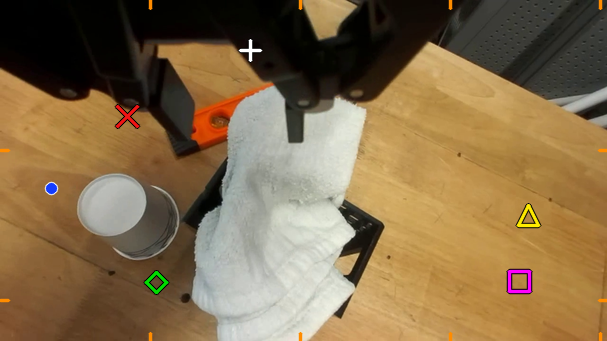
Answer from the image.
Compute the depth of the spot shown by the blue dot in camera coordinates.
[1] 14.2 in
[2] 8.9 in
1
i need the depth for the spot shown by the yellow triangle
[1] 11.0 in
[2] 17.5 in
2
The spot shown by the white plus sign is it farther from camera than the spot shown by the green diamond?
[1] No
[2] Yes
1
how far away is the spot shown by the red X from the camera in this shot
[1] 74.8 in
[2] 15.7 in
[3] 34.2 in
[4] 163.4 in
2
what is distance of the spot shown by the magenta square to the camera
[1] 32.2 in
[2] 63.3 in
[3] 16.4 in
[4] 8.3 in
3
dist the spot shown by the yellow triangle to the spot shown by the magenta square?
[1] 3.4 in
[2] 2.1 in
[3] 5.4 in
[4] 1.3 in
1
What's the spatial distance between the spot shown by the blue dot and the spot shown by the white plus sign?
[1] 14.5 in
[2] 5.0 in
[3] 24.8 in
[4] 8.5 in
1
